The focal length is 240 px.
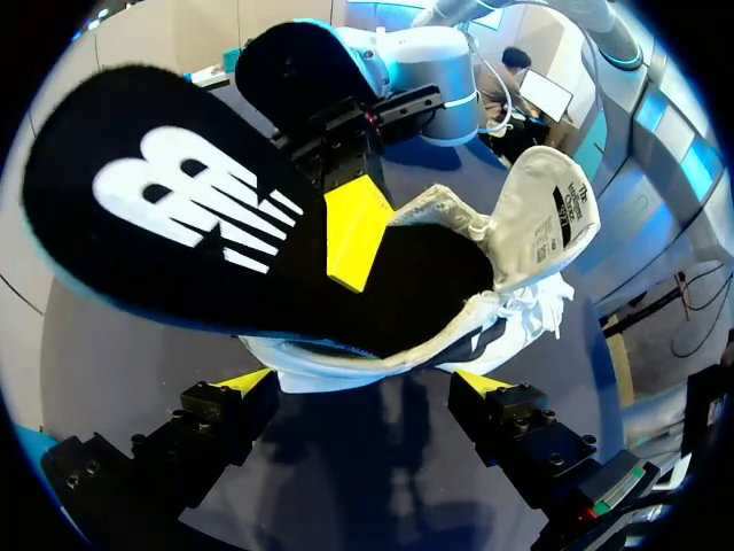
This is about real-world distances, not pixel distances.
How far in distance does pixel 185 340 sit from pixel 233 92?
760mm

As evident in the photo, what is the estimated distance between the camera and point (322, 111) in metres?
0.11

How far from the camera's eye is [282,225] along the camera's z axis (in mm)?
62

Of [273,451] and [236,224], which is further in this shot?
[273,451]

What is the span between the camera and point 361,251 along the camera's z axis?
0.09 m

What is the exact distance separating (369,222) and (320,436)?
0.16 meters

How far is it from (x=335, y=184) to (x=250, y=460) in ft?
0.67

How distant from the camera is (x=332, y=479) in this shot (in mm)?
141

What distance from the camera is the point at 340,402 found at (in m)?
0.17

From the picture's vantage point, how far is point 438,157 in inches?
13.90

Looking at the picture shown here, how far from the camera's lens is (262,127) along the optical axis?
36.1 centimetres

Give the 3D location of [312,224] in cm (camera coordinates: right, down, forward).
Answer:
(-1.7, -1.8, 7.4)

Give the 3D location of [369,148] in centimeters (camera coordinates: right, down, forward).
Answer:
(0.2, -6.1, 10.1)

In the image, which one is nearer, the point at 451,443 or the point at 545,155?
the point at 545,155

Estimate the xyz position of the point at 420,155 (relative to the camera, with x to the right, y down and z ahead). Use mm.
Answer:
(89, -203, 348)

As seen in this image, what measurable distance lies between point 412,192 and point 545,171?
220 mm

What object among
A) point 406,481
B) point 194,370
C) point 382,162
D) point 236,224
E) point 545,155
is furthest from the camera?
point 382,162

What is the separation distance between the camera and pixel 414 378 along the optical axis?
188 mm

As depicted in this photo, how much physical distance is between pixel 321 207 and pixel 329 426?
0.16m

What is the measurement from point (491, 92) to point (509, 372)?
6.354 feet

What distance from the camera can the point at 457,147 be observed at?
38.3 cm

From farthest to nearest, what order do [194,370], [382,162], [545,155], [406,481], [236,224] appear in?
[382,162] > [194,370] > [406,481] > [545,155] > [236,224]

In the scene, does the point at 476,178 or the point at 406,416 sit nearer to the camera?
the point at 406,416
